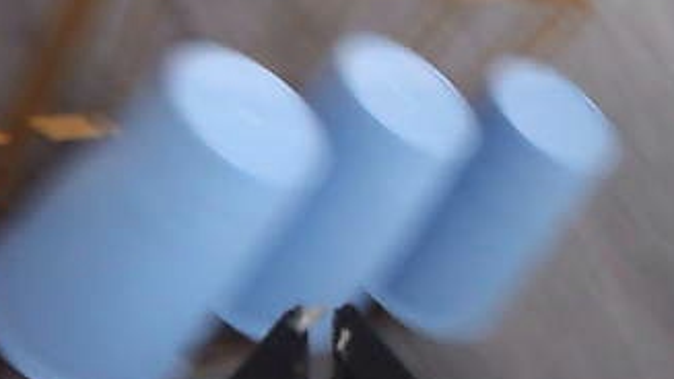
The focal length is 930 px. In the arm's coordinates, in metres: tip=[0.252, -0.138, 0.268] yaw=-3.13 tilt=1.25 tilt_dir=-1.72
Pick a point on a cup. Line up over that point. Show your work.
Cup: pixel (102, 283)
Where the gripper would land: below the picture
Error right in the picture ≈ -0.006 m
Error up in the picture ≈ 0.111 m
Picture right, in the arm's axes = (cos(yaw), sin(yaw)) = (cos(-3.13), sin(-3.13)) = (-1.000, -0.012)
Picture up, in the arm's axes = (-sin(yaw), cos(yaw)) = (0.012, -1.000)
Move = error right × picture right + error up × picture up = -0.006 × (-1.000, -0.012) + 0.111 × (0.012, -1.000) = (0.007, -0.111) m
Goal = tip + move = (0.252, -0.138) + (0.007, -0.111) = (0.259, -0.249) m
Distance to move = √(0.007² + (-0.111)²) = 0.111 m
Lined up before the move (within 0.02 m)? 0.111 ≥ 0.02, so no
